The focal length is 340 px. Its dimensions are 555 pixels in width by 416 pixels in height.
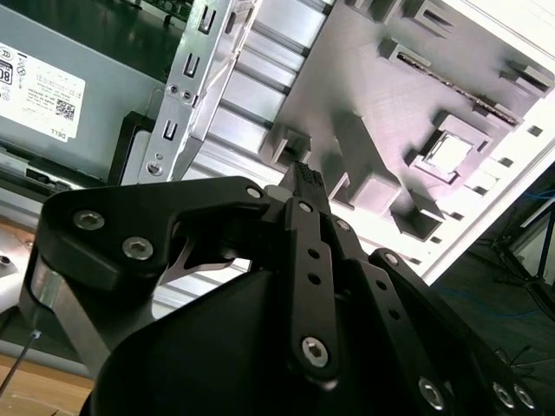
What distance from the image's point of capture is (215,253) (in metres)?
0.111

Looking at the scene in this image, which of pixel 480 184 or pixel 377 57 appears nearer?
pixel 377 57

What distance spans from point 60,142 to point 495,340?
7.191 feet

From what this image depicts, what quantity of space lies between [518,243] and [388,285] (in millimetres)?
1518

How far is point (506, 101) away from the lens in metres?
0.329

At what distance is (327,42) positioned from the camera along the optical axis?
0.310m

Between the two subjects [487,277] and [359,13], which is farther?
[487,277]

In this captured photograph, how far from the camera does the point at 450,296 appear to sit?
1.624m

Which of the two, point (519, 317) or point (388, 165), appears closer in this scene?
point (388, 165)

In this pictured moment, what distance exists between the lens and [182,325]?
0.065 metres

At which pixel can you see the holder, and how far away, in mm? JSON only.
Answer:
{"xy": [381, 96], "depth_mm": 333}

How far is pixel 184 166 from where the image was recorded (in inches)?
12.01

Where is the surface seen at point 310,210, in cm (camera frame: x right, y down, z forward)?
(1.2, 0.1, 12.4)

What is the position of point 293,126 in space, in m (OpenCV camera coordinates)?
(0.017, -0.082, 0.354)

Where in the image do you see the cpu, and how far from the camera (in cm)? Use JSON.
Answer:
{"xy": [451, 152], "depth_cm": 34.6}

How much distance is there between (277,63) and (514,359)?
7.497ft

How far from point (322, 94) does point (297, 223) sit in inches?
10.17

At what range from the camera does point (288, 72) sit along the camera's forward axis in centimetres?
33.0

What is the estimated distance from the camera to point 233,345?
0.066 meters
